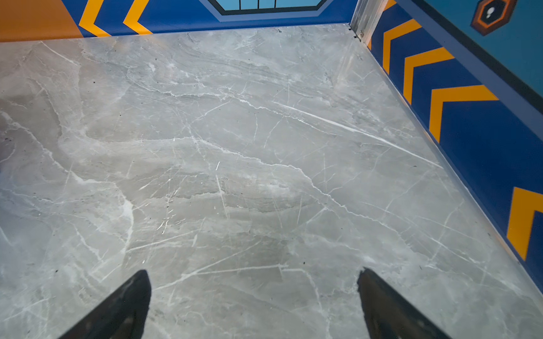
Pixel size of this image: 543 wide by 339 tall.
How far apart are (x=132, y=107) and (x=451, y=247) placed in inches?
16.42

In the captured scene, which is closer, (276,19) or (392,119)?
(392,119)

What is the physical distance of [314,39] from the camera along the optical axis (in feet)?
1.331

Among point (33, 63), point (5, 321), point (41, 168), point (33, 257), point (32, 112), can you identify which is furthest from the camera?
point (33, 63)

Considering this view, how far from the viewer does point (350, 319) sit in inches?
7.54

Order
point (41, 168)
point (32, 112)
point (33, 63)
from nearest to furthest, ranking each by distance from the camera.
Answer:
point (41, 168)
point (32, 112)
point (33, 63)

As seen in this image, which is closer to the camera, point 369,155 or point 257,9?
point 369,155

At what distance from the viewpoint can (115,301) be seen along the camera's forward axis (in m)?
0.072

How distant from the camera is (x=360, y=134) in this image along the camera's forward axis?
0.297m

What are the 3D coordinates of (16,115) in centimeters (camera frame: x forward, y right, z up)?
(26.0, -35.3, 7.0)

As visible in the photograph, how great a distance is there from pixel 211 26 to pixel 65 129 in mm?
326

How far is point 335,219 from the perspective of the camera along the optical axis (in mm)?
234

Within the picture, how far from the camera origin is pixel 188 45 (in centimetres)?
36.8

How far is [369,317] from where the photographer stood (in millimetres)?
93

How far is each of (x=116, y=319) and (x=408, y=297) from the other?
229 millimetres

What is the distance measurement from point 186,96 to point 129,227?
0.188 metres

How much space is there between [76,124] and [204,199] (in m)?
0.212

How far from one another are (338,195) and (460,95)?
9.69 inches

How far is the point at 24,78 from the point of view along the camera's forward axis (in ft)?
0.967

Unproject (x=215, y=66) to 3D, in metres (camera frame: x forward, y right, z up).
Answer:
(0.344, -0.096, 0.165)

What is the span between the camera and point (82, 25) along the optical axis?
1.223ft

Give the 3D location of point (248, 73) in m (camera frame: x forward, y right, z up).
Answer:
(0.342, -0.039, 0.151)

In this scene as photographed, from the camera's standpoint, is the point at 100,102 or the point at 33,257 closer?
the point at 33,257
